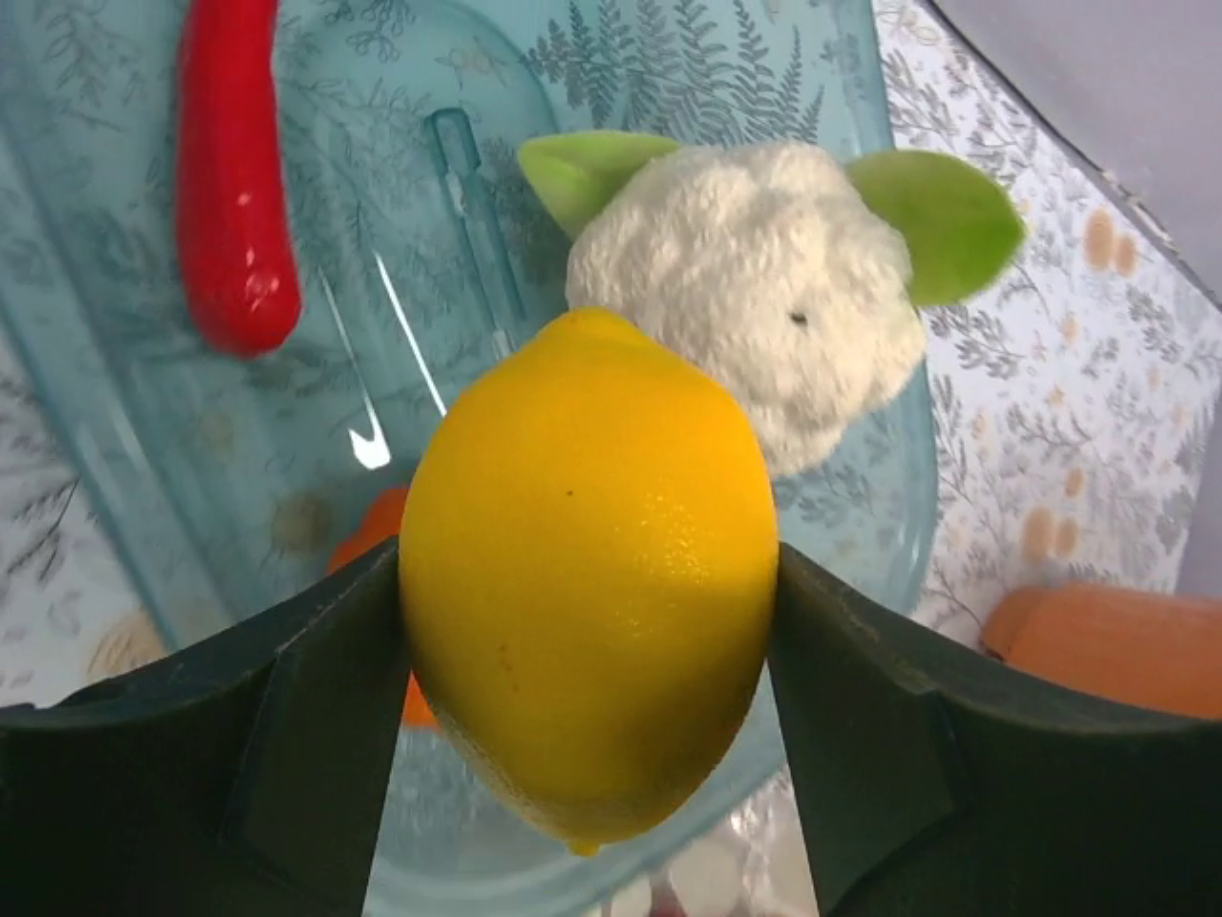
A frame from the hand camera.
Based on the photo, is the lemon narrow enough to grip with fingers that open to 1 inch? Answer yes or no. no
i need to know: does the cauliflower go farther from the camera or closer to the camera when it's moved to the lemon? closer
Considering only the image's vertical axis, to reach the cauliflower, which way does the lemon need to move? up
